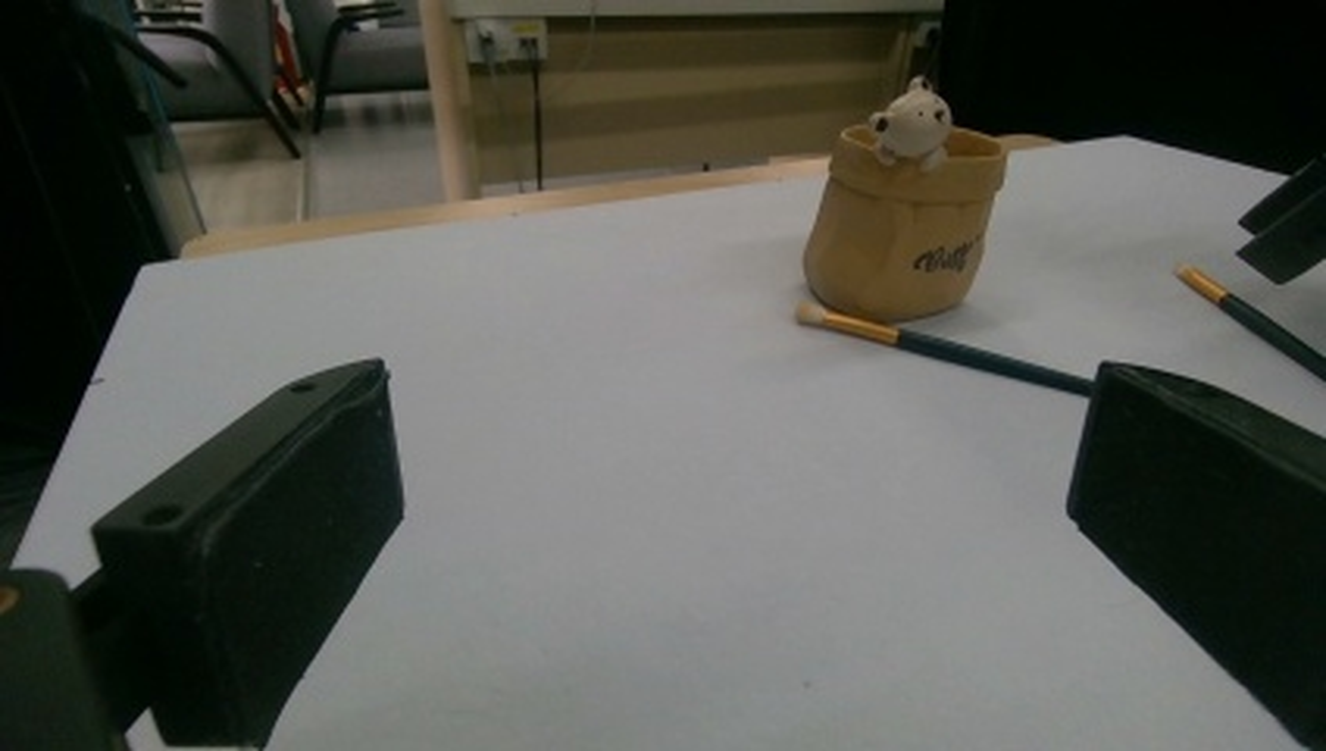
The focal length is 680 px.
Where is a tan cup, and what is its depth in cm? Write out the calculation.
Position in the image: (895, 245)
Edges: (825, 200), (982, 241)
Size in the image = √((982 - 825)² + (241 - 200)²) = 162 px
Actual size ≈ 7.4 cm
Distance from the camera = focal length · actual size / size in the image = 680 · 7.4 / 162 = 31.1 cm
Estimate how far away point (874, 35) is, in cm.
179.7
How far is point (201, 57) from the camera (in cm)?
259.9
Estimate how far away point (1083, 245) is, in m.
0.42
